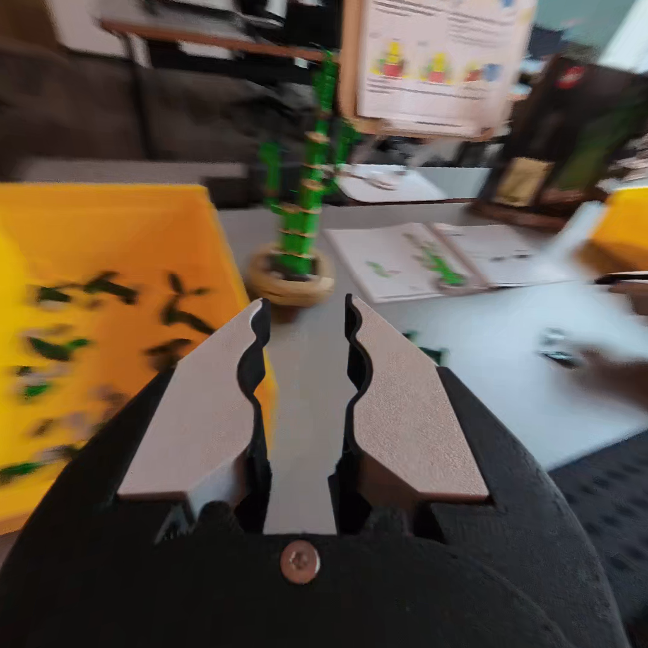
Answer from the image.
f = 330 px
Operator: the depth at the poster board at (441, 31)?
Robot: That's 53.4 centimeters.
Operator: what is distance of the green lego bamboo plant at (301, 208) to the camera
Robot: About 32.2 centimeters.
Operator: Which is farther out, the yellow bin at (54, 233) or the spot at (195, 502)?
Robot: The yellow bin at (54, 233), it's more distant.
Operator: From this vantage point, how far off is the spot at (632, 297)?
Robot: Approximately 48.0 centimeters.
Operator: Q: distance between the lego box at (583, 139) and the poster board at (441, 31)?
Robot: Somewhere around 30.6 centimeters.
Operator: What is the depth value of the tan round pot at (290, 283)?
Robot: The tan round pot at (290, 283) sits about 36.3 centimeters away.
Operator: Estimate how far from the lens the lego box at (583, 139) is.
Robot: It's 60.3 centimeters away.
Operator: does the spot at (512, 181) exceed 35 centimeters in distance from the camera
Reply YES or NO.
Robot: YES
